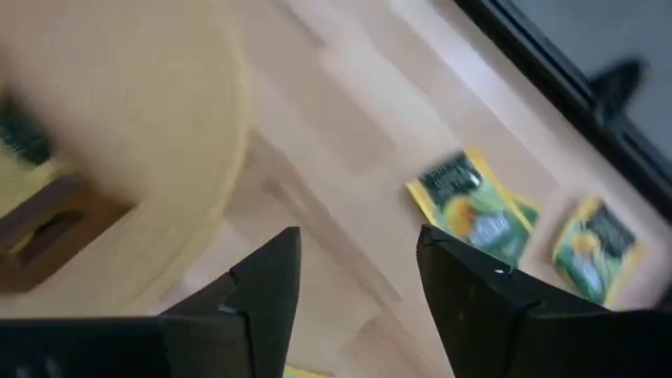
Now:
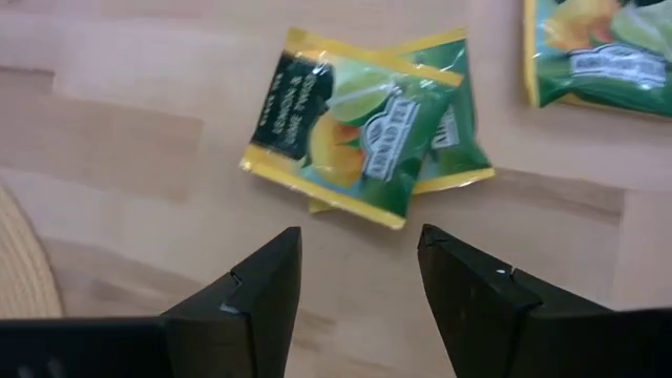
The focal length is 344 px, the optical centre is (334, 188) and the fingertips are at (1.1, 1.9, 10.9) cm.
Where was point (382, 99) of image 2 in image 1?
[495, 210]
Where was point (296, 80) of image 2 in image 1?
[462, 170]
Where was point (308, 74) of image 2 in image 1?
[469, 172]
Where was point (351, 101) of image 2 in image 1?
[481, 200]
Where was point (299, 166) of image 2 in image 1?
[437, 210]
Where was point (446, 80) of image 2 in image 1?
[525, 225]
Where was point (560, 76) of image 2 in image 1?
[566, 259]
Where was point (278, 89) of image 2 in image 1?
[450, 166]
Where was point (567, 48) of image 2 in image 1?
[574, 251]
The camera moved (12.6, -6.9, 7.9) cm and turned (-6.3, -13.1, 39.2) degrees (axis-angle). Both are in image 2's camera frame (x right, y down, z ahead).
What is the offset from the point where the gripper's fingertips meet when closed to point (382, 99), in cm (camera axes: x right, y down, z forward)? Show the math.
Same point in image 1: (495, 210)
Lens distortion: small
Corrected for the turn = (495, 210) rotated by (6.3, 13.1, -39.2) degrees = (561, 22)
Parallax in x = 561 − 382 = 179 px
Pixels from centre = 561 − 334 = 227 px
Depth = (focal length × move right − pixels from centre × move ahead) / parallax = (344 × 12.6 − 227 × 7.9) / 179 = (4334.4 − 1793.3) / 179 = 2541.1 / 179 = 14.2 cm
Right of the camera = (x − centre x) × depth / focal length = (382 − 334) × 14.2 / 344 = 2.0 cm
Down from the camera = (y − centre y) × depth / focal length = (99 − 188) × 14.2 / 344 = -3.7 cm
Offset = (right, down, depth) − fingertips = (2.0, -3.7, 14.2) − (1.1, 1.9, 10.9) = (0.9, -5.6, 3.3) cm
Would the fingertips close on that exact spot? no
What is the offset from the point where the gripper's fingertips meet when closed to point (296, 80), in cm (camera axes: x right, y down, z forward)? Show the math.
Same point in image 1: (462, 170)
Lens distortion: small
Corrected for the turn = (462, 170) rotated by (6.3, 13.1, -39.2) degrees = (498, 14)
Parallax in x = 498 − 296 = 202 px
Pixels from centre = 498 − 334 = 164 px
Depth = (focal length × move right − pixels from centre × move ahead) / parallax = (344 × 12.6 − 164 × 7.9) / 202 = (4334.4 − 1295.6) / 202 = 3038.8 / 202 = 15.0 cm
Right of the camera = (x − centre x) × depth / focal length = (296 − 334) × 15.0 / 344 = -1.7 cm
Down from the camera = (y − centre y) × depth / focal length = (80 − 188) × 15.0 / 344 = -4.7 cm
Offset = (right, down, depth) − fingertips = (-1.7, -4.7, 15.0) − (1.1, 1.9, 10.9) = (-2.8, -6.6, 4.1) cm
Would the fingertips close on that exact spot? no
